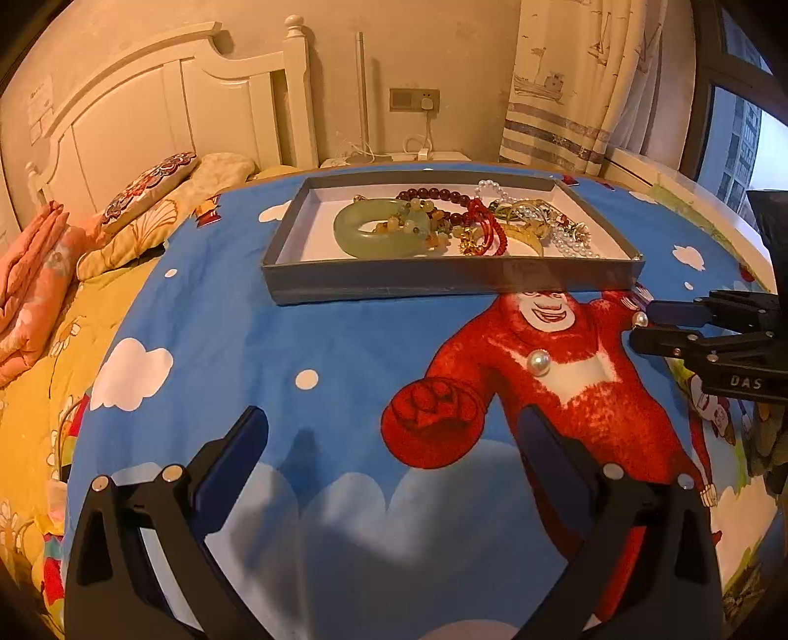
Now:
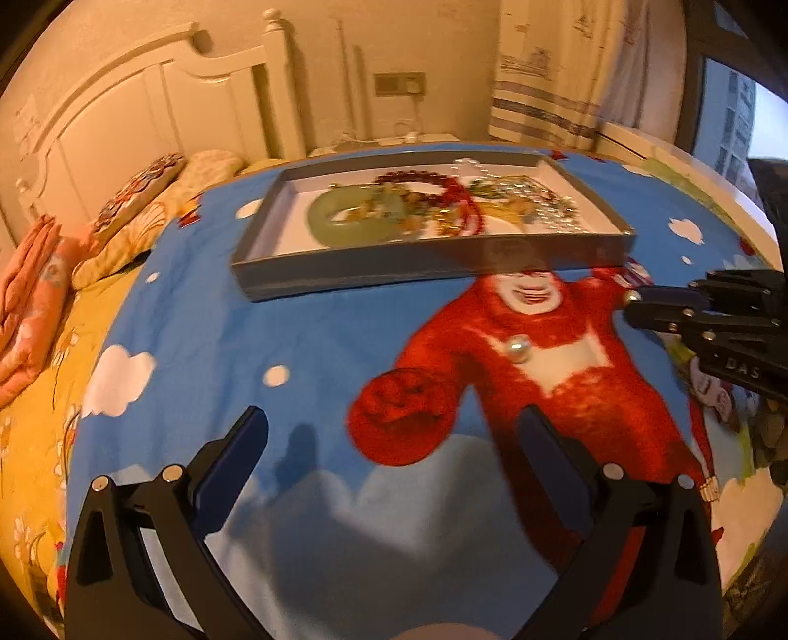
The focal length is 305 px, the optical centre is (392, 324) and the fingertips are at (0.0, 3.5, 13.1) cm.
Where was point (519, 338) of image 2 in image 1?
[539, 353]
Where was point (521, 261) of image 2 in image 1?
[539, 282]
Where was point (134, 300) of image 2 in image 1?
[150, 295]
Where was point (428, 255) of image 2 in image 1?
[452, 272]
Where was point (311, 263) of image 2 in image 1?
[340, 272]
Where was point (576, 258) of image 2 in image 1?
[589, 281]
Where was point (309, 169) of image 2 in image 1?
[333, 179]
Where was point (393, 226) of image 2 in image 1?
[419, 241]
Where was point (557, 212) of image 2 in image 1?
[571, 236]
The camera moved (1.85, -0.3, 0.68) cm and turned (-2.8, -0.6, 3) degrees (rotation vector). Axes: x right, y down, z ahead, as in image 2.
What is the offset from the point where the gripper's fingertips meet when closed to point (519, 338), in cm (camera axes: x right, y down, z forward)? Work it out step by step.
In image 1: (539, 353)
Lens distortion: too large to triangulate
Depth by eye ≈ 14.5 cm
Right of the camera ≈ 6.4 cm
Down from the camera ≈ 0.7 cm
From the fingertips = (right, down, depth) − fingertips = (6.4, 0.7, 14.5) − (0.0, 3.5, 13.1) = (6.4, -2.8, 1.4) cm
Between the fingers? no
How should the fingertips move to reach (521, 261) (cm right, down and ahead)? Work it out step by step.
In image 1: (539, 282)
Lens distortion: too large to triangulate
Depth by eye ≈ 18.3 cm
Right of the camera ≈ 8.4 cm
Down from the camera ≈ -4.1 cm
From the fingertips = (right, down, depth) − fingertips = (8.4, -4.1, 18.3) − (0.0, 3.5, 13.1) = (8.4, -7.6, 5.2) cm
Between the fingers? no
